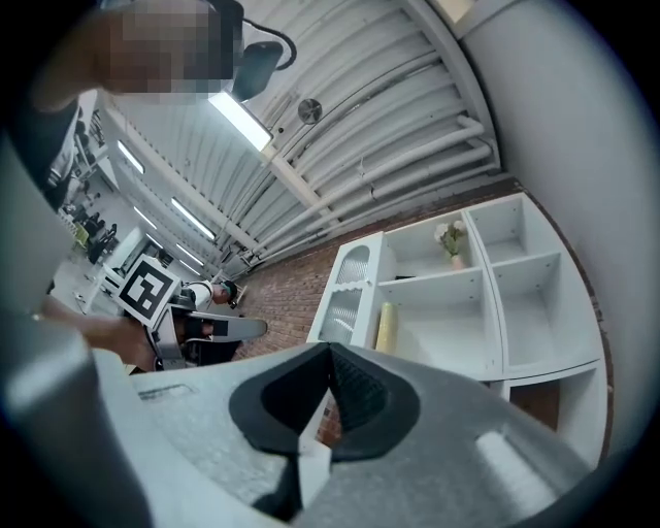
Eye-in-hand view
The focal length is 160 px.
### Note to self: check how much farther the spot at pixel (321, 255) is from the camera than the spot at pixel (392, 130).
about 0.79 meters

### Is the spot at pixel (343, 177) nearer the camera than the spot at pixel (448, 191) is?
no

### Estimate the real-world distance between the spot at pixel (321, 255) and the spot at pixel (392, 130).
about 1.56 meters

### How far apart are the spot at pixel (448, 191) and the spot at pixel (387, 153) in real space, point to point?
about 0.70 meters

### How far off is the spot at pixel (355, 357) from whoever took this picture?
about 0.08 meters

### how far away is the spot at pixel (387, 153) from the camera in this shot
about 1.33 meters

